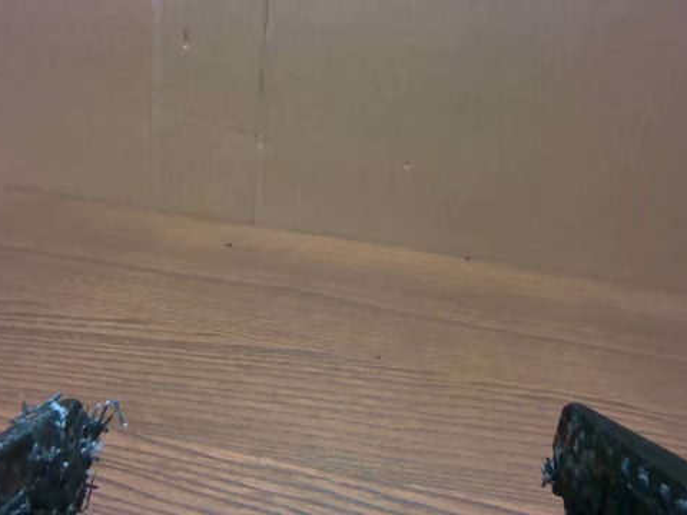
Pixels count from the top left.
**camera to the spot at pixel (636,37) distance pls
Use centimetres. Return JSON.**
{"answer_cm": 50.6}

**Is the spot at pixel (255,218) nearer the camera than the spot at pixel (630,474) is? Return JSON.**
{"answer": false}

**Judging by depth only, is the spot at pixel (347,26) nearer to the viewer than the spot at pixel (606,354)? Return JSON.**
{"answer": false}

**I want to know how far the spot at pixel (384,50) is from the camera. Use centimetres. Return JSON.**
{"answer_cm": 54.0}

